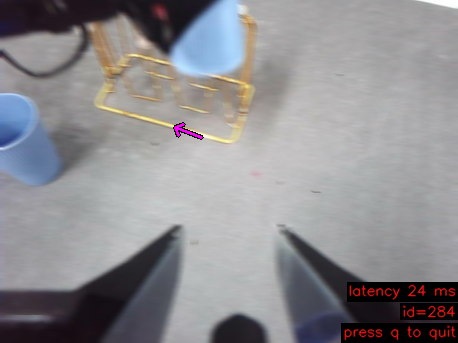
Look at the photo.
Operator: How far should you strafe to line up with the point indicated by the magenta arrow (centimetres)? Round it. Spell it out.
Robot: left: nine centimetres
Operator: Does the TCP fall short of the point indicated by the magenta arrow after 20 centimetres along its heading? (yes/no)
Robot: yes
